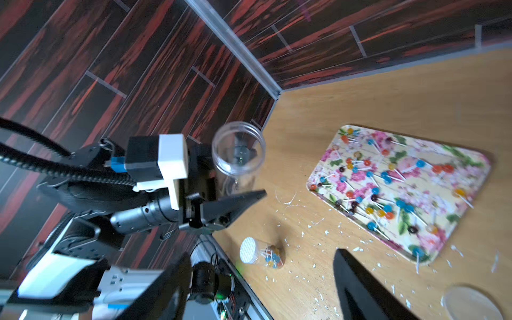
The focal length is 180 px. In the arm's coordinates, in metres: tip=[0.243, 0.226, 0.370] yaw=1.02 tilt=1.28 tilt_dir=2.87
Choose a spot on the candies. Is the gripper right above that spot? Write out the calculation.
Candies: pixel (384, 177)
Spot straight below the gripper: (406, 305)
Error right in the picture ≈ 0.055 m, ignoring height (the point only appears left of the landing spot because of the viewpoint)
Error up in the picture ≈ 0.208 m
Picture right, in the arm's axes = (cos(yaw), sin(yaw)) = (cos(1.02), sin(1.02)) = (0.523, 0.852)
Picture up, in the arm's axes = (-sin(yaw), cos(yaw)) = (-0.852, 0.523)
Move = error right × picture right + error up × picture up = 0.055 × (0.523, 0.852) + 0.208 × (-0.852, 0.523) = (-0.148, 0.156) m
Target = tip + move = (0.243, 0.226) + (-0.148, 0.156) = (0.095, 0.382) m
Distance to move = √((-0.148)² + 0.156²) = 0.215 m
Lined up (within 0.02 m)? 0.215 ≥ 0.02, so no
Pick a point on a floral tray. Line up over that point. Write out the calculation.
Floral tray: pixel (468, 158)
Spot straight below the gripper: (406, 305)
Error right in the picture ≈ 0.184 m
Error up in the picture ≈ 0.189 m
Picture right, in the arm's axes = (cos(yaw), sin(yaw)) = (cos(1.02), sin(1.02)) = (0.523, 0.852)
Picture up, in the arm's axes = (-sin(yaw), cos(yaw)) = (-0.852, 0.523)
Move = error right × picture right + error up × picture up = 0.184 × (0.523, 0.852) + 0.189 × (-0.852, 0.523) = (-0.065, 0.256) m
Target = tip + move = (0.243, 0.226) + (-0.065, 0.256) = (0.178, 0.482) m
Distance to move = √((-0.065)² + 0.256²) = 0.264 m
Lined up before moving (within 0.02 m)? 0.264 ≥ 0.02, so no
